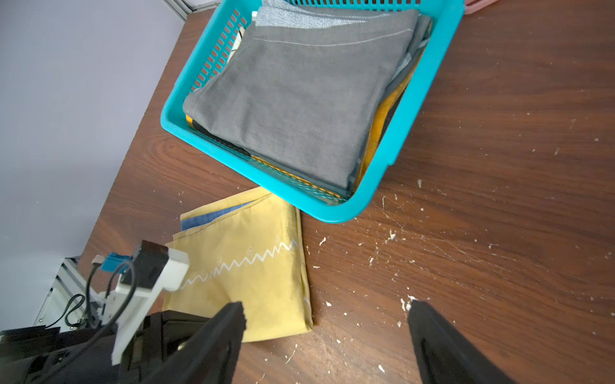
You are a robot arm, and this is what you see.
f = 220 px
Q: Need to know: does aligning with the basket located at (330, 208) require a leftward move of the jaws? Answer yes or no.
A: no
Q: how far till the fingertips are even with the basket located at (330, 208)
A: ~9.3 centimetres
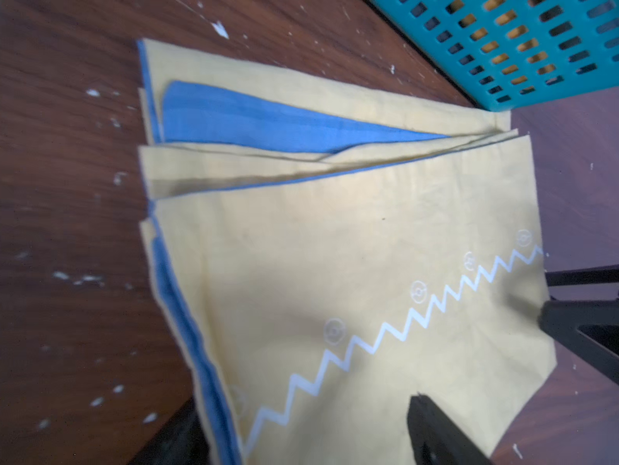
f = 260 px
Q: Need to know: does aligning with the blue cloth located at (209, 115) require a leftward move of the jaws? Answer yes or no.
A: yes
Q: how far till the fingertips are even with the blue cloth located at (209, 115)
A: ~4.5 centimetres
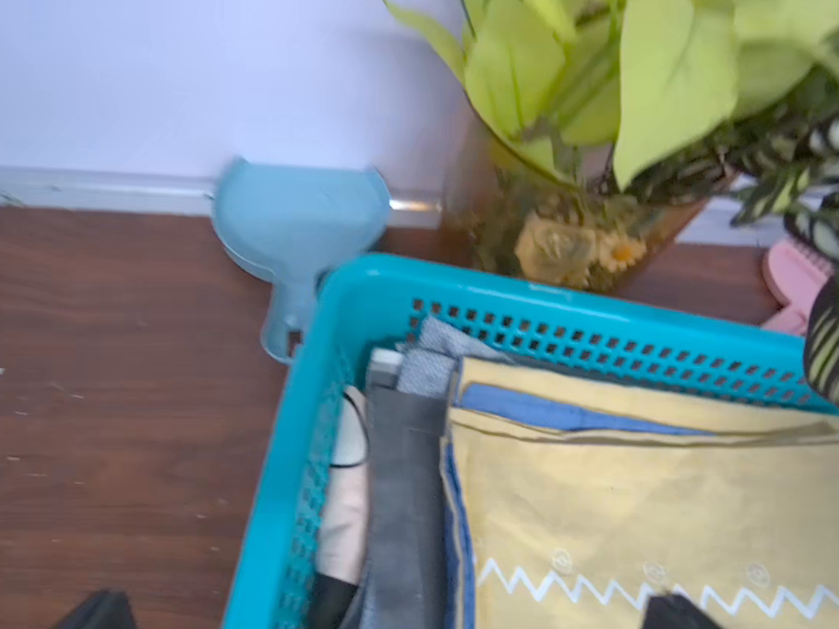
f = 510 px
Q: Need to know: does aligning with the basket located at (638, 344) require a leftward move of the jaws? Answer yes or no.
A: no
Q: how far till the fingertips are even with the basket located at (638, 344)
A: ~19.1 centimetres
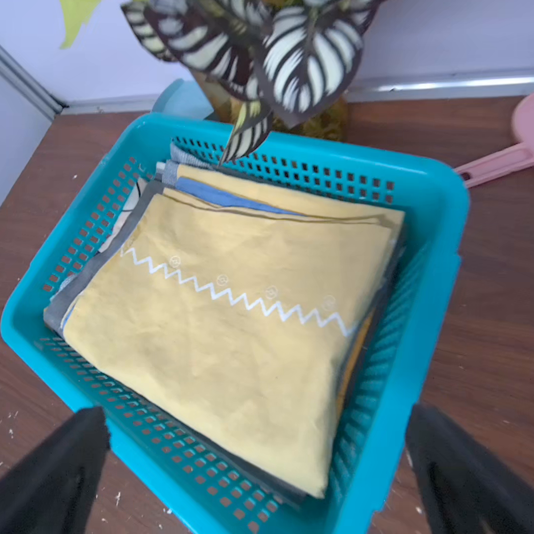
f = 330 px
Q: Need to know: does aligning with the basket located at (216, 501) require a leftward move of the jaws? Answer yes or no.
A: yes
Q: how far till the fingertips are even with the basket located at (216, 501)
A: ~5.2 centimetres
